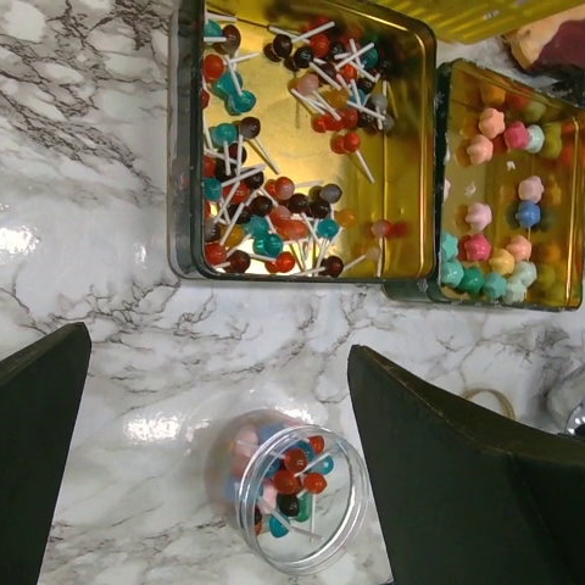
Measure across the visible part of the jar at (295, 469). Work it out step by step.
Physical size ~ 7.8 cm
Opposite edges: (247, 543), (324, 428)
Size in the image = sqrt((324 - 247)**2 + (543 - 428)**2) = 138 px
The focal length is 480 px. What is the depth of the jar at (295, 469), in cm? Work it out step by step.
Distance from the camera = focal length * physical size / size in the image = 480 * 7.8 / 138 = 27.1 cm
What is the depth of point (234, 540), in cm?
31.9
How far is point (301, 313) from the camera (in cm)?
33.8
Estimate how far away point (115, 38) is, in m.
0.28
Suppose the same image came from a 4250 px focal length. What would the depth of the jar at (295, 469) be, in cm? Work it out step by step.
Distance from the camera = focal length * physical size / size in the image = 4250 * 7.8 / 138 = 240.2 cm
